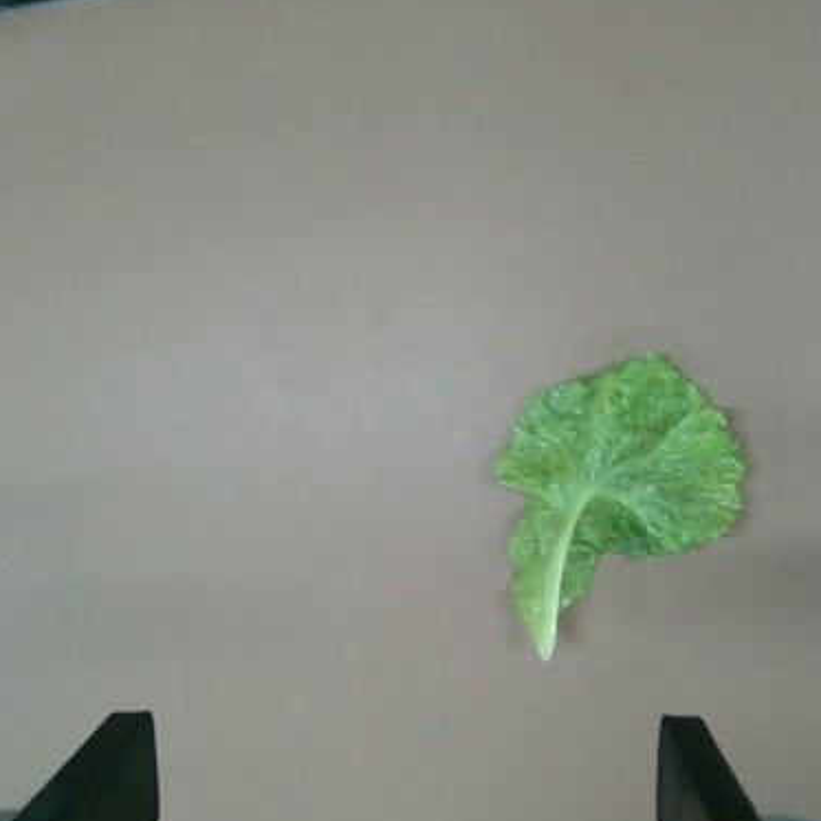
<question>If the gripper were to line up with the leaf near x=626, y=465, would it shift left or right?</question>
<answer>Easy: right.</answer>
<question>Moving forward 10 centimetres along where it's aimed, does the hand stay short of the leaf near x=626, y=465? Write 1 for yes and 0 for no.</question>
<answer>1</answer>
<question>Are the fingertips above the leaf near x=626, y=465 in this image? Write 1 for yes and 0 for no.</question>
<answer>0.</answer>
